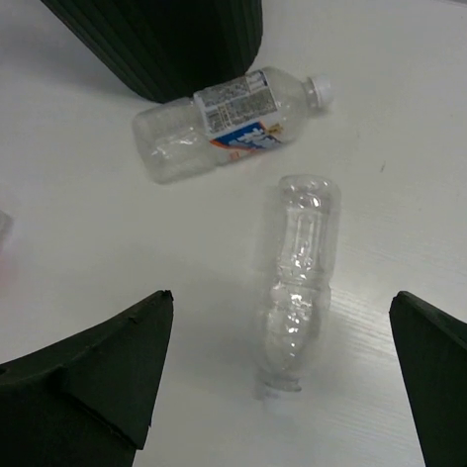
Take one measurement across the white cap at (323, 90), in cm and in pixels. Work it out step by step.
True span: about 3.1 cm
Edges: (318, 74), (328, 105)
Span in the image = sqrt((328 - 318)^2 + (105 - 74)^2) = 33 px
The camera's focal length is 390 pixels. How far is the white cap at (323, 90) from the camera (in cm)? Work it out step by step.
Depth = focal length * true span / span in the image = 390 * 3.1 / 33 = 36.6 cm
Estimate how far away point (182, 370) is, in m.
0.380
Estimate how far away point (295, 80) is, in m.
0.380
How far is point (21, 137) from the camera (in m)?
0.444
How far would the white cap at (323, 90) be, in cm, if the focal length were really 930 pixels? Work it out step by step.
Depth = focal length * true span / span in the image = 930 * 3.1 / 33 = 87.4 cm
